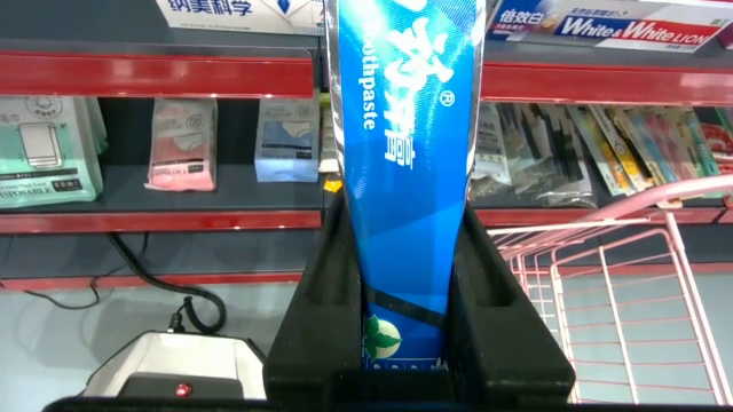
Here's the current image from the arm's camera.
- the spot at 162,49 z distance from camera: 321mm.
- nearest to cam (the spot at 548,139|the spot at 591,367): The spot at 548,139.
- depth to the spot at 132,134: 731mm.
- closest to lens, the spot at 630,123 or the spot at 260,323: The spot at 630,123.
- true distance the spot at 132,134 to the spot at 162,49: 500mm.
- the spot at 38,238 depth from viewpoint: 1019mm.
